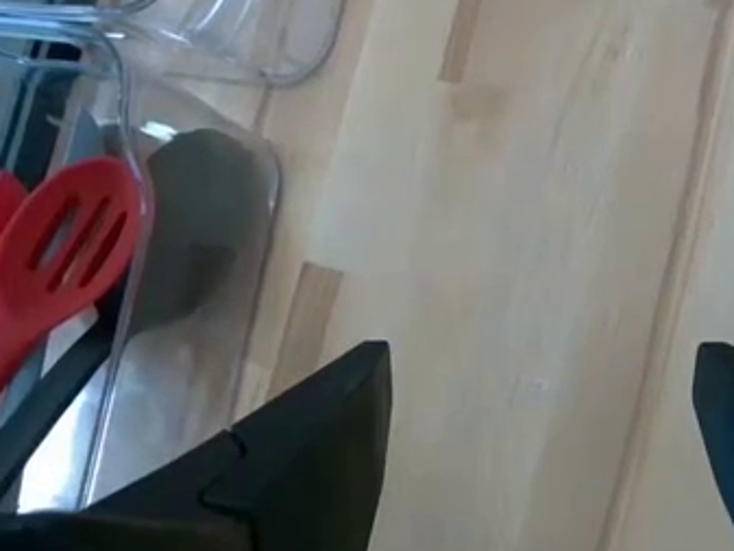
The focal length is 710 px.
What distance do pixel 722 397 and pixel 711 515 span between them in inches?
7.33

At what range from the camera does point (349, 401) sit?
8.5cm

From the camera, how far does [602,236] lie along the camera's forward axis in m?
0.274

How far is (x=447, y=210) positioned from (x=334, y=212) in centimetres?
5.7

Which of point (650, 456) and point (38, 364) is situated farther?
point (38, 364)

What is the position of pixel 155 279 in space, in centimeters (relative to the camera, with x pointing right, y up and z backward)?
(-9.1, -0.1, -32.9)

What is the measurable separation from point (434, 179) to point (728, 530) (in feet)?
0.602

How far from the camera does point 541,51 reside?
0.968ft

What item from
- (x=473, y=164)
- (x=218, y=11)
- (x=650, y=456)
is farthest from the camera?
(x=218, y=11)

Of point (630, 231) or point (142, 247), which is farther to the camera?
point (142, 247)

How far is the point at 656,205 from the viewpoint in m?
0.265

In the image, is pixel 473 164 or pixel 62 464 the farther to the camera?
pixel 62 464

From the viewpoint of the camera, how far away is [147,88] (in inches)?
15.42

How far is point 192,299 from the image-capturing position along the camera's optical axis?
355mm

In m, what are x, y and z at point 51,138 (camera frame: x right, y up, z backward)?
(-0.175, 0.078, -0.425)

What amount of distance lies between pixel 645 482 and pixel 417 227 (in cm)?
14.2

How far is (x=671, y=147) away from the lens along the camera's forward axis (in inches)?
10.40

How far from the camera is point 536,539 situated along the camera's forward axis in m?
0.275

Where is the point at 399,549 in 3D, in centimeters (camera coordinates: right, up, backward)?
(1.5, -11.5, -30.3)

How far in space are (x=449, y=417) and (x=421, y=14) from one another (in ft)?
0.605

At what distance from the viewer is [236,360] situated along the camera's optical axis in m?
0.353

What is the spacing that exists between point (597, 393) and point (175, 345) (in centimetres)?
21.2

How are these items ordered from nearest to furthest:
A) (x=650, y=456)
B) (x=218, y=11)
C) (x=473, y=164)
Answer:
1. (x=650, y=456)
2. (x=473, y=164)
3. (x=218, y=11)
